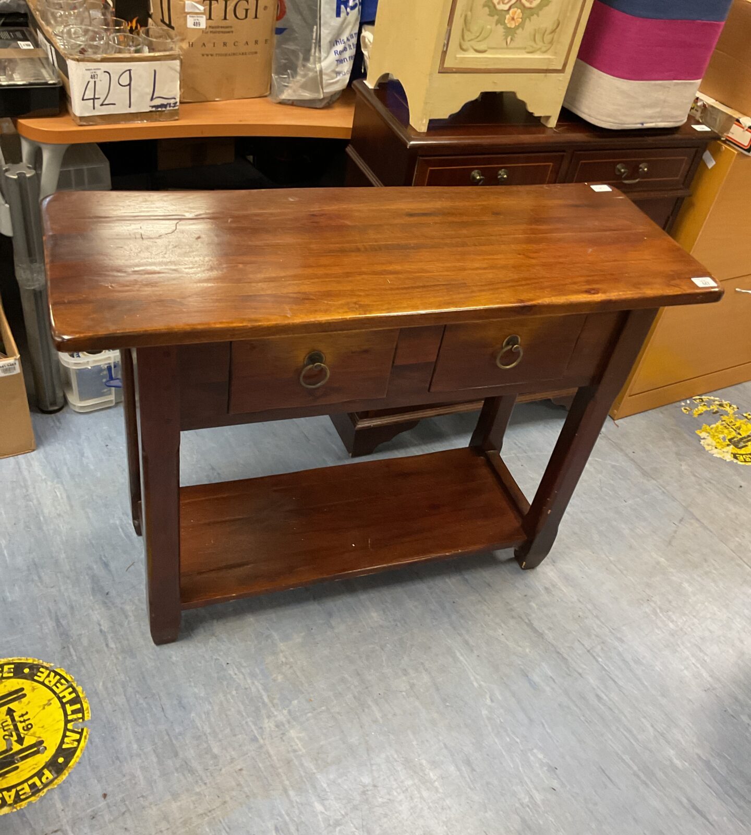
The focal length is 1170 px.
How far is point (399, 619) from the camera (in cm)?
245.6
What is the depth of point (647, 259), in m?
2.137
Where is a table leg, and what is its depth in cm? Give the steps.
Pixel: (160, 484)
Edges: (155, 349), (165, 642)
Size in the image = sqrt((165 - 155)^2 + (642 - 349)^2) = 293 px
Physical size ≈ 50.3 cm
Distance from the camera = focal length * physical size / size in the image = 1170 * 50.3 / 293 = 200.9 cm
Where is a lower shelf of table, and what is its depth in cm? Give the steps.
Pixel: (340, 524)
Edges: (180, 549), (518, 493)
Size in the image = sqrt((518 - 180)^2 + (549 - 493)^2) = 343 px
Physical size ≈ 72.2 cm
Distance from the camera = focal length * physical size / size in the image = 1170 * 72.2 / 343 = 246.3 cm
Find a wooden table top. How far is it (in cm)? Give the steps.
Pixel: (348, 259)
Edges: (48, 269), (693, 259)
Size in the image = sqrt((693 - 48)^2 + (269 - 259)^2) = 645 px
Physical size ≈ 109.0 cm
Distance from the camera = focal length * physical size / size in the image = 1170 * 109.0 / 645 = 197.7 cm
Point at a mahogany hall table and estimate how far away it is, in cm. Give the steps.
Pixel: (354, 349)
Edges: (63, 349), (719, 294)
Size in the image = sqrt((719 - 63)^2 + (349 - 294)^2) = 658 px
Physical size ≈ 115.5 cm
Distance from the camera = focal length * physical size / size in the image = 1170 * 115.5 / 658 = 205.4 cm
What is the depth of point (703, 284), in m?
2.093
